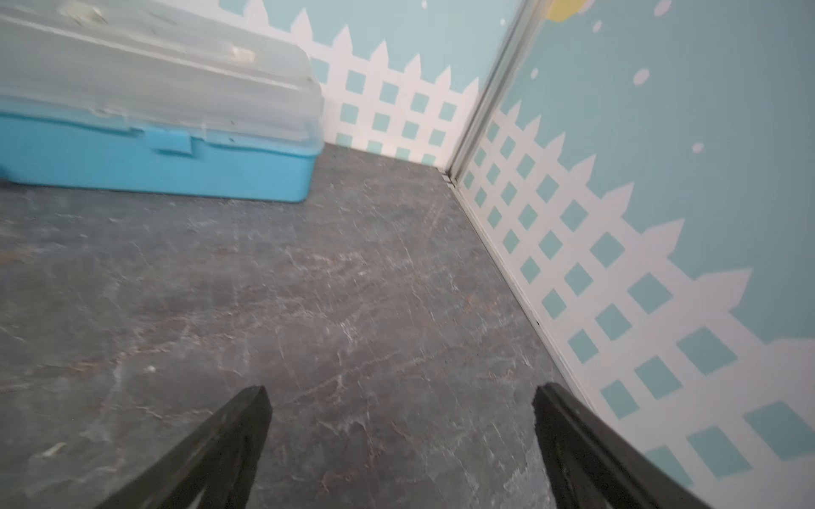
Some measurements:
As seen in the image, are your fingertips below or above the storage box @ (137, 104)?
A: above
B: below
B
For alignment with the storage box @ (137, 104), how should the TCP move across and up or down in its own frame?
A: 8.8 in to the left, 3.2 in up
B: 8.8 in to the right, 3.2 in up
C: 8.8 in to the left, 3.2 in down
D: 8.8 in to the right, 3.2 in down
A
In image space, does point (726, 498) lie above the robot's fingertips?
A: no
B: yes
A
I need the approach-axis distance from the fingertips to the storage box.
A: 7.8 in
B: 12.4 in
A
